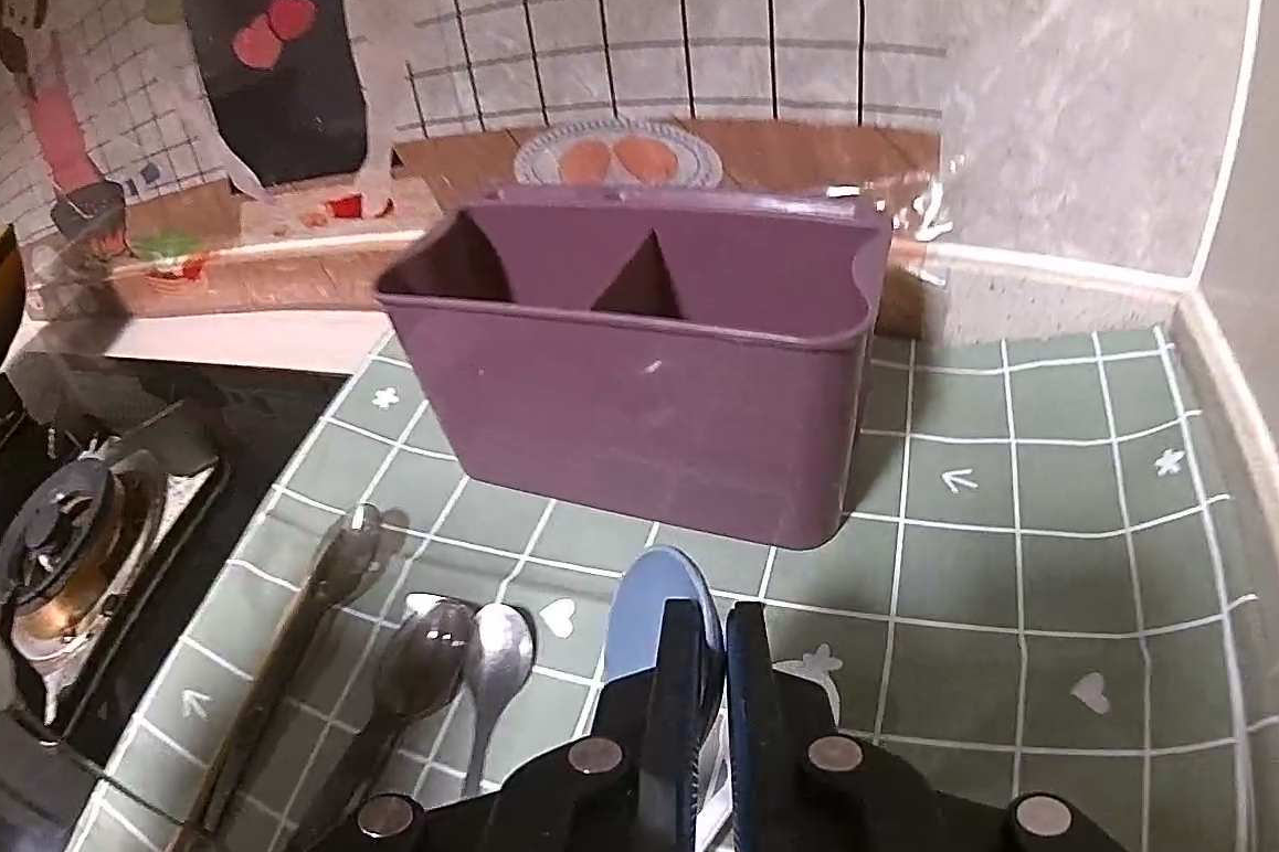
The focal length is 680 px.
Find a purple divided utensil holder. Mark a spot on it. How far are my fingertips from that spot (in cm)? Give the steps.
Where the fingertips would meet: at (716, 632), depth ≈ 12.9 cm
Purple divided utensil holder: at (649, 355), depth ≈ 21.2 cm
Ahead = object depth − fingertip depth = 21.2 − 12.9 = 8.3 cm
Right of the fingertips ≈ -2.0 cm
Down from the fingertips ≈ -6.5 cm
Straight-line distance = √(ahead² + right² + down²) = √(8.3² + (-2.0)² + (-6.5)²) = 10.7 cm
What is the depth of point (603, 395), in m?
0.232
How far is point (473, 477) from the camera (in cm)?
30.8
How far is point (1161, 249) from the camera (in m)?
0.283
